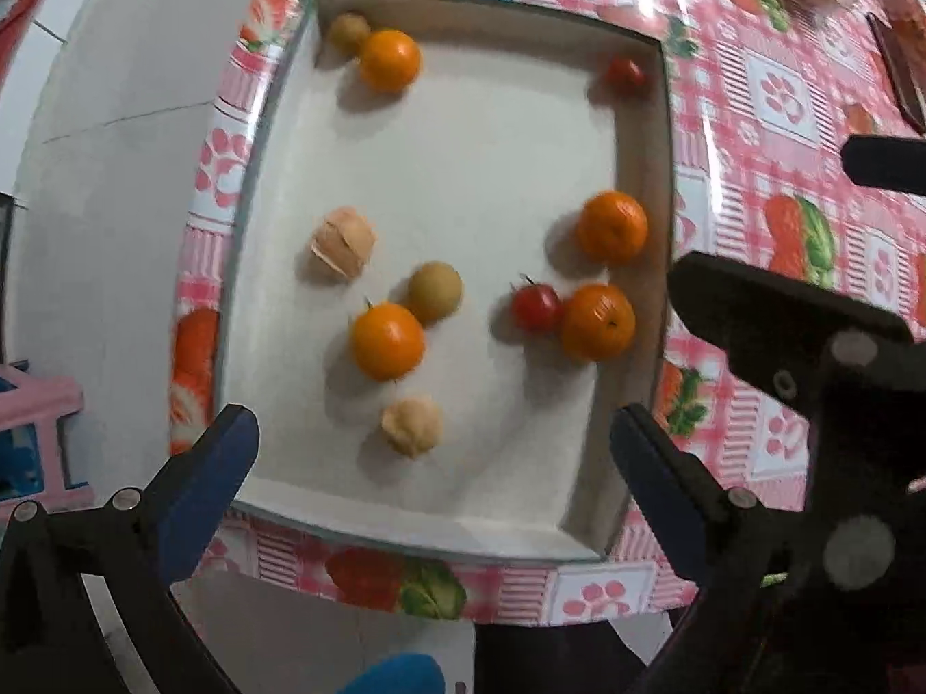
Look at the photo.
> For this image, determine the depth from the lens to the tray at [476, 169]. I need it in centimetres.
21.5 cm
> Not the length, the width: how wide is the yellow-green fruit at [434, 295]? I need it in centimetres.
2.7 cm
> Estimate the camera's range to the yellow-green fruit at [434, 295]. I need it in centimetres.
18.8 cm
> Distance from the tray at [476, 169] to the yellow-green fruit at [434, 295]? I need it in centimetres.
7.5 cm
